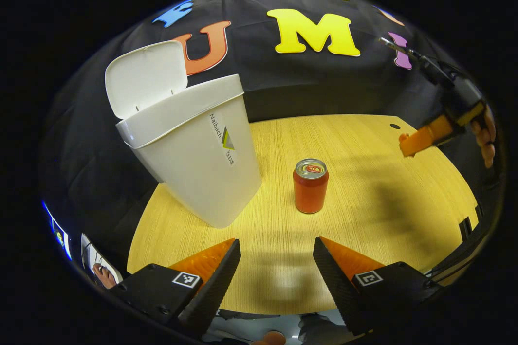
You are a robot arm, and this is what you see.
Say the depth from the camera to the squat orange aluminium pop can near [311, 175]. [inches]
9 inches

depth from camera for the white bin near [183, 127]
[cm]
15 centimetres

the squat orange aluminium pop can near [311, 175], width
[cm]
5 centimetres

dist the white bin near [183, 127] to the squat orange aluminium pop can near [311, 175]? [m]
0.19 metres

